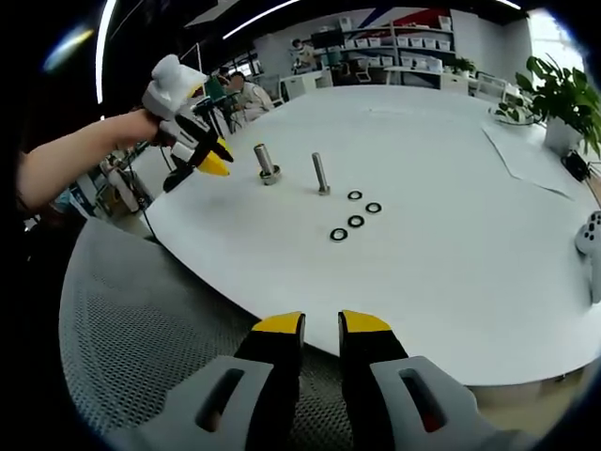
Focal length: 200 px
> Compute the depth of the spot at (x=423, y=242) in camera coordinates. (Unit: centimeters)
18.3 cm.
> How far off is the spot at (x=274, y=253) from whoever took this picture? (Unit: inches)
8.7 in.
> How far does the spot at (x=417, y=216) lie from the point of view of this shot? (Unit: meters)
0.208 m.
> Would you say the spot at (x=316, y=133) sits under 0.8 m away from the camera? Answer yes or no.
Yes.
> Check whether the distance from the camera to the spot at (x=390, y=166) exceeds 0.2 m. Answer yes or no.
Yes.
